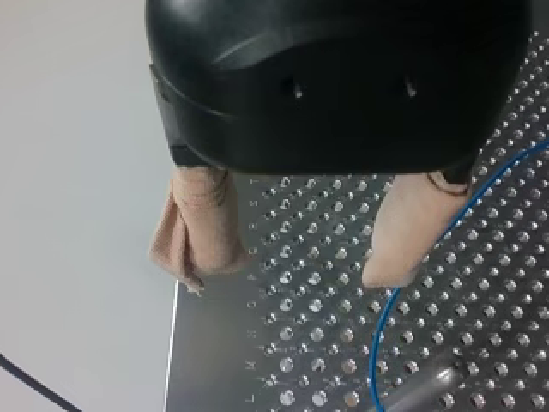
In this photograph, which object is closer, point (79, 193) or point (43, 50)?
point (79, 193)

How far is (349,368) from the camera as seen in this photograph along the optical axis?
1.091ft

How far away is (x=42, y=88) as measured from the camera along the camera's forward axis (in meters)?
0.448

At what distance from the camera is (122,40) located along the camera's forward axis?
48.5cm

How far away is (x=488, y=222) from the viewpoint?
39.8 centimetres

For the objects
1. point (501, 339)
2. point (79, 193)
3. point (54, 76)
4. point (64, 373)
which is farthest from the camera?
point (54, 76)

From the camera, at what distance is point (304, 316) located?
34.6cm

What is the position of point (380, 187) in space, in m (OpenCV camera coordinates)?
(0.082, -0.014, 0.407)

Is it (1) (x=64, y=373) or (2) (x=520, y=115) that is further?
(2) (x=520, y=115)

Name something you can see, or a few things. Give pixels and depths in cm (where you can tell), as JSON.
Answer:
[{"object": "cable", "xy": [470, 199]}, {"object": "metal post", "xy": [426, 388], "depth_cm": 18.6}]

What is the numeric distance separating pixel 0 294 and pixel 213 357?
146 millimetres

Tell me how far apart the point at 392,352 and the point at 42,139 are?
30.9 centimetres

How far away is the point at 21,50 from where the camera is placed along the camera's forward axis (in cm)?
47.3

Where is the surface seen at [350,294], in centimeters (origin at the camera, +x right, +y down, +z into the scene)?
(5.3, 6.1, 35.7)

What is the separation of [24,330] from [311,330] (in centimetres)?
18.2

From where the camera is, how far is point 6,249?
0.359m

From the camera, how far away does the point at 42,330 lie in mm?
330

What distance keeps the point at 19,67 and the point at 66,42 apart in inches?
1.91
